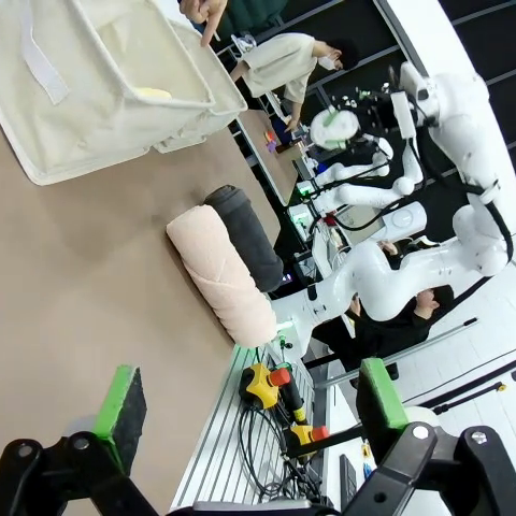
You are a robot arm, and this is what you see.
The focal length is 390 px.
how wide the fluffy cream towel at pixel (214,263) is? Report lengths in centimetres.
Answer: Around 7.3 cm across.
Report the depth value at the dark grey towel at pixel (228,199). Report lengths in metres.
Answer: Its depth is about 0.657 m.
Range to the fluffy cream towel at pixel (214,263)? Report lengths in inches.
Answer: It's 20.4 in away.
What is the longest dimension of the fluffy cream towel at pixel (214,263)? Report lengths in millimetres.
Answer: Looks like 214 mm.
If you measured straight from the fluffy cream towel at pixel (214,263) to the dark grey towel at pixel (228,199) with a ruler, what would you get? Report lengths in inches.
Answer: Just about 7.0 in.
